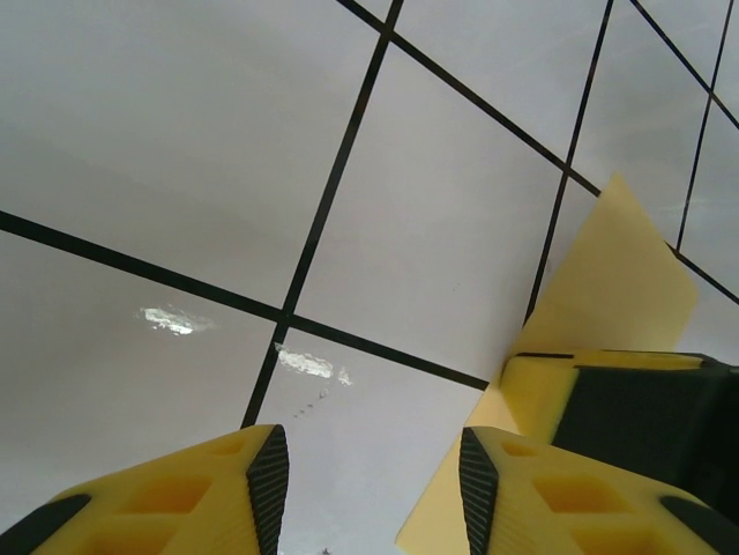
Question: what's the real distance pixel 389,252 to the paper at 618,278
Reply in plain English.
Answer: As the crow flies, pixel 389,252 to the paper at 618,278 is 131 mm.

Question: How far off is pixel 624,197 from whoever took this picture? Reply in plain English.
Answer: The z-distance from the camera to pixel 624,197 is 220 mm.

Question: How much is the distance from pixel 298,174 to pixel 672,398? Reply in plain English.
Answer: In the real scene, pixel 298,174 and pixel 672,398 are separated by 125 mm, point to point.

